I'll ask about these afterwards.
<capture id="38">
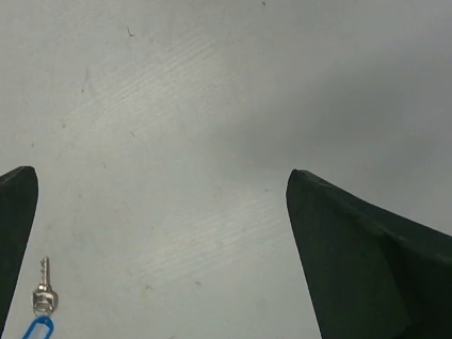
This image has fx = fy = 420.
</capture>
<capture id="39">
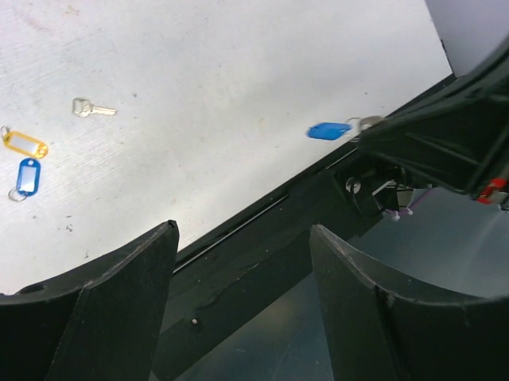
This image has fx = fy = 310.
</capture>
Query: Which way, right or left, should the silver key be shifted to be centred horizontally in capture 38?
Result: right
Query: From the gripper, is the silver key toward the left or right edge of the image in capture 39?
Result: left
